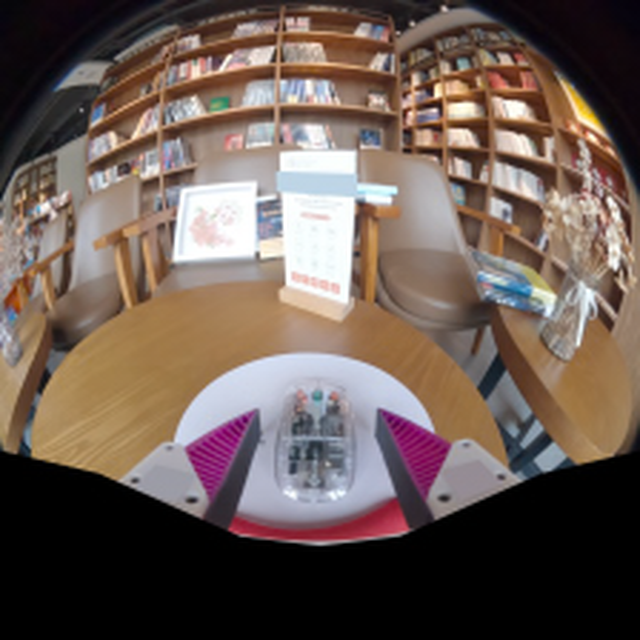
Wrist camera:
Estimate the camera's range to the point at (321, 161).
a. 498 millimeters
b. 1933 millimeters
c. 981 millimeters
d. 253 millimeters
d
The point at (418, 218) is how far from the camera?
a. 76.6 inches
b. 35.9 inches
b
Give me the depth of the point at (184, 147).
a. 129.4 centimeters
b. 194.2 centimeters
a
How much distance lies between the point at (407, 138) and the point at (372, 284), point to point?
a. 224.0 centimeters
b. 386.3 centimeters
b
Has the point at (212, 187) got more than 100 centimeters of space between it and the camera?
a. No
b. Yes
a
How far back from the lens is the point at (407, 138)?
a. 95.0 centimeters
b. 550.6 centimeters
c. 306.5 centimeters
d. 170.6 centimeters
c
